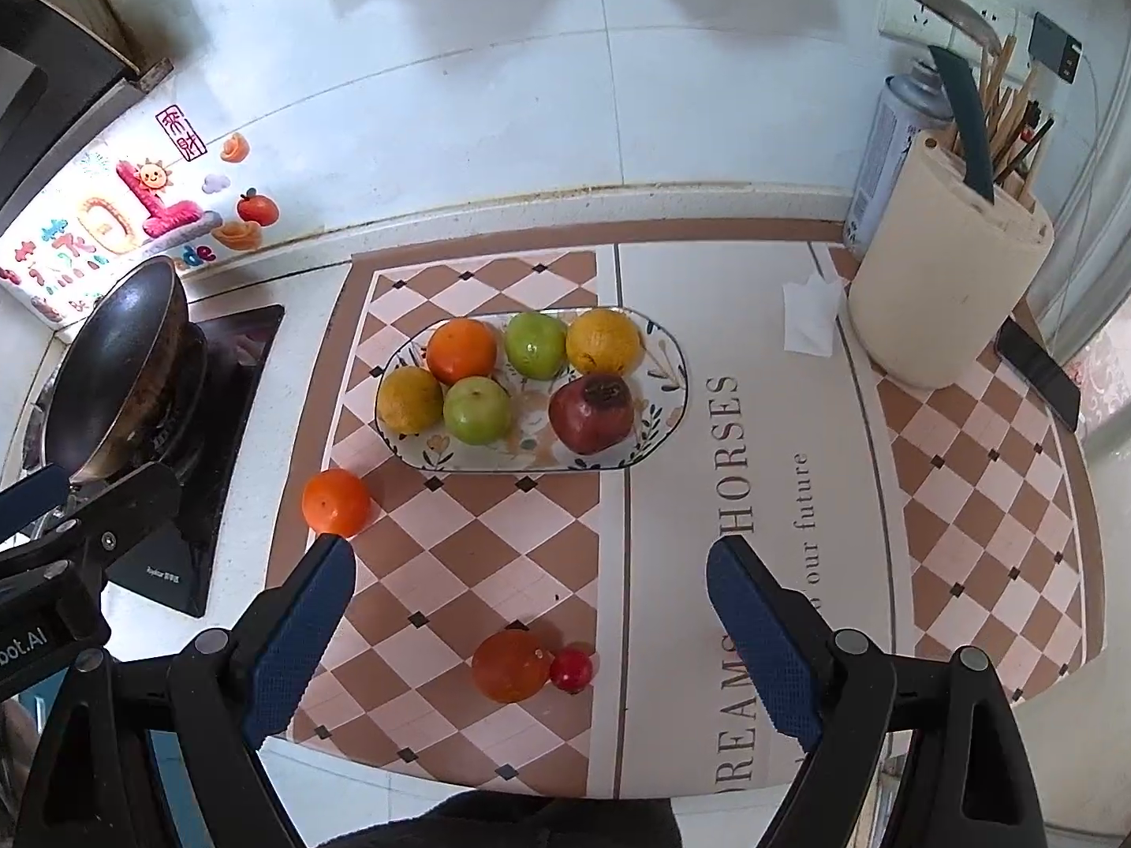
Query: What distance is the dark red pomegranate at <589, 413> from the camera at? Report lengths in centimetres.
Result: It's about 35.1 cm away.
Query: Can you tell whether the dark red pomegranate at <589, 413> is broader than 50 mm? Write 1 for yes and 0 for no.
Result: 1
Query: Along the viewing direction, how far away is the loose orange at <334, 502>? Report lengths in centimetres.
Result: 38.2 cm, roughly.
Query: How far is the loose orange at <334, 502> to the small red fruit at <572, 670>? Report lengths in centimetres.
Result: Straight line: 23.2 cm.
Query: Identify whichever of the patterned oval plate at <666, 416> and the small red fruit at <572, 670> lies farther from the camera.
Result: The patterned oval plate.
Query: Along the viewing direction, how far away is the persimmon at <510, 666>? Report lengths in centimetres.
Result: Approximately 29.5 cm.
